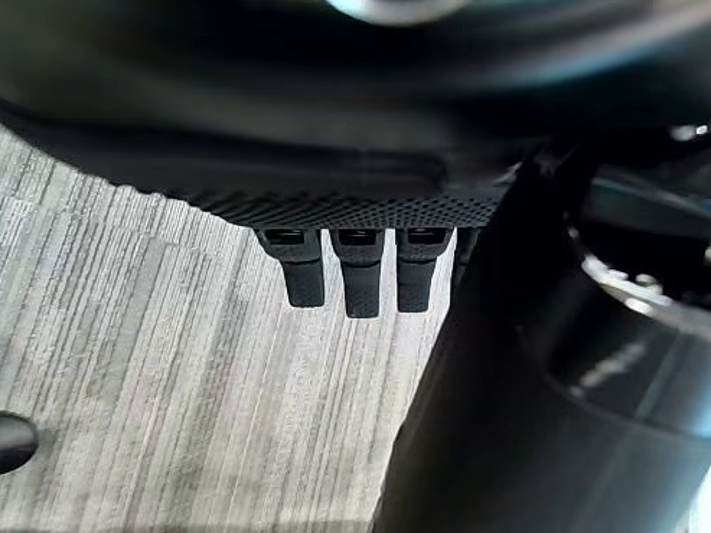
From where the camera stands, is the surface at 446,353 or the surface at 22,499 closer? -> The surface at 446,353.
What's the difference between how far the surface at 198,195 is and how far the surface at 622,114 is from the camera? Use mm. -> 27 mm.
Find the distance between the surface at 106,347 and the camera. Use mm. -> 572 mm.
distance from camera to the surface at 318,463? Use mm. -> 641 mm.
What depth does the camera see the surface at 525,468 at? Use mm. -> 62 mm.
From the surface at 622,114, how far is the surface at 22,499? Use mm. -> 655 mm.
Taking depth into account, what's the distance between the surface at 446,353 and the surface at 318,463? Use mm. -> 631 mm.
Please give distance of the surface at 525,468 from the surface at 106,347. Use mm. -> 612 mm.
